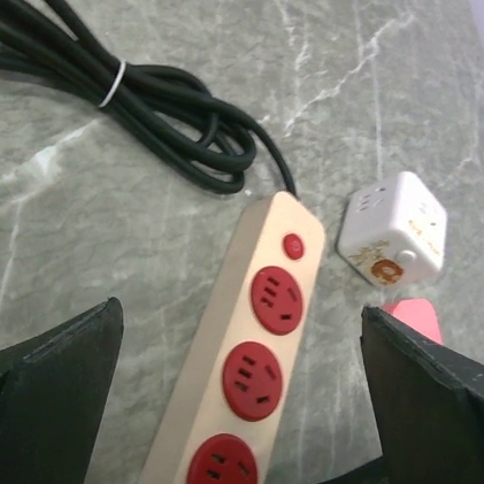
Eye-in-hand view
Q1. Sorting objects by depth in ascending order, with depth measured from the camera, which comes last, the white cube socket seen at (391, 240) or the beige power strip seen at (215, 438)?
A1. The white cube socket

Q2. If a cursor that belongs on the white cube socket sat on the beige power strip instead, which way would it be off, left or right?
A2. Left

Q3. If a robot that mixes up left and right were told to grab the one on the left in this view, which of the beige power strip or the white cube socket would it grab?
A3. The white cube socket

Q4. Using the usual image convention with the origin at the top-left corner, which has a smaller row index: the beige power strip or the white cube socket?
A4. The white cube socket

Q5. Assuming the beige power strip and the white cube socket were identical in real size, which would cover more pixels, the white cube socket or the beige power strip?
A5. The beige power strip

